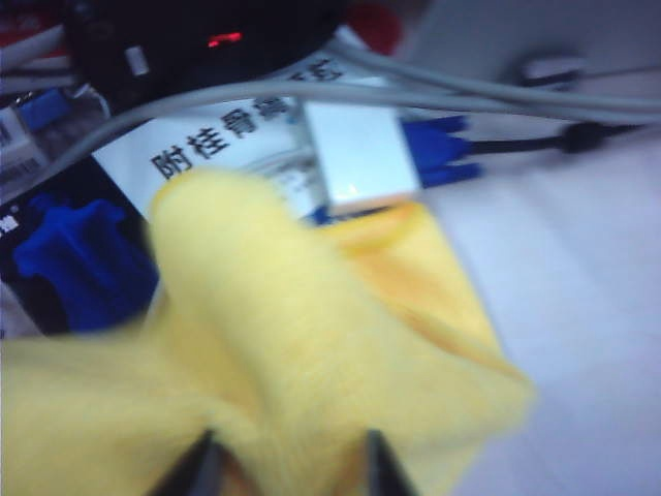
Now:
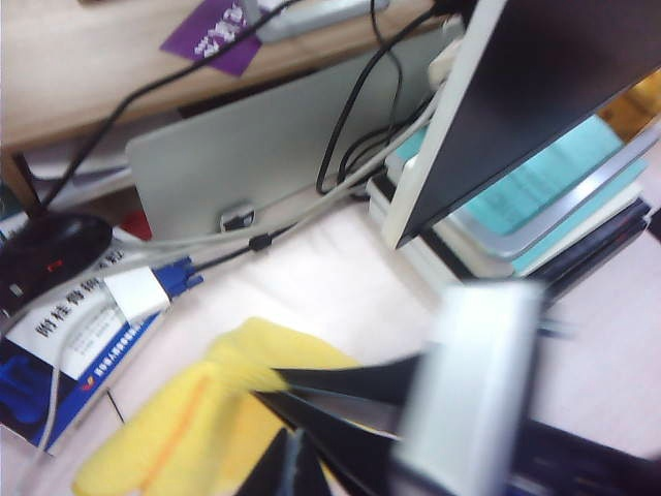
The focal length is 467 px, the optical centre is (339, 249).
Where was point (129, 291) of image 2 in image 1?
[348, 147]
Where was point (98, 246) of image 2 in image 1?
[310, 37]
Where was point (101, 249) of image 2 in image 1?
[311, 47]
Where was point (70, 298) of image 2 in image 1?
[230, 121]
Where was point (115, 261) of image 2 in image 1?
[324, 81]
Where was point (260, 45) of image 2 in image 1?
out of view
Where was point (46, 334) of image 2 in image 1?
[170, 176]
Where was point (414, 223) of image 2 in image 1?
out of view
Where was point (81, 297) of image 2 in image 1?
[249, 126]
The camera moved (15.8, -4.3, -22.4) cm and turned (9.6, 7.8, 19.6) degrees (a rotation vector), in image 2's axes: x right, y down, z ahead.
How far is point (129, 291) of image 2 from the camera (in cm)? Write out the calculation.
In image 1: (348, 147)
Lens distortion: small
Without the rotation = (348, 147) rotated by (-9.6, -7.8, -19.6) degrees = (264, 238)
Disparity in x = 264 - 129 = 135 px
Pixels from centre = 264 - 339 = -75 px
Depth = (focal length * move right - pixels from centre * move ahead) / disparity = (467 * 15.8 - (-75) * (-22.4)) / 135 = (7378.6 - 1680) / 135 = 5698.6 / 135 = 42.2 cm
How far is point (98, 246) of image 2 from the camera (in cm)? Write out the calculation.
In image 1: (310, 37)
Lens distortion: small
Without the rotation = (310, 37) rotated by (-9.6, -7.8, -19.6) degrees = (195, 151)
Disparity in x = 195 - 98 = 97 px
Pixels from centre = 195 - 339 = -144 px
Depth = (focal length * move right - pixels from centre * move ahead) / disparity = (467 * 15.8 - (-144) * (-22.4)) / 97 = (7378.6 - 3225.6) / 97 = 4153 / 97 = 42.8 cm
